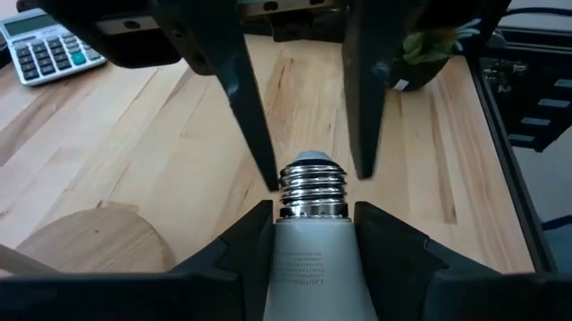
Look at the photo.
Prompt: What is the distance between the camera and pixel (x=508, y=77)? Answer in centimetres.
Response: Roughly 48.7 centimetres

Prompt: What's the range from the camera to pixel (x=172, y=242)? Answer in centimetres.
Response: Roughly 27.8 centimetres

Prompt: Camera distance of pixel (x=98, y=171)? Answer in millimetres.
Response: Roughly 330 millimetres

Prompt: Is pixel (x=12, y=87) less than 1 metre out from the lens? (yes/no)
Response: Yes

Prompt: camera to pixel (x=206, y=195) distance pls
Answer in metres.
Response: Roughly 0.310 metres

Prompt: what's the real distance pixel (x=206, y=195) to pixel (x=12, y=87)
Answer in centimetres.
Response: Roughly 37.1 centimetres

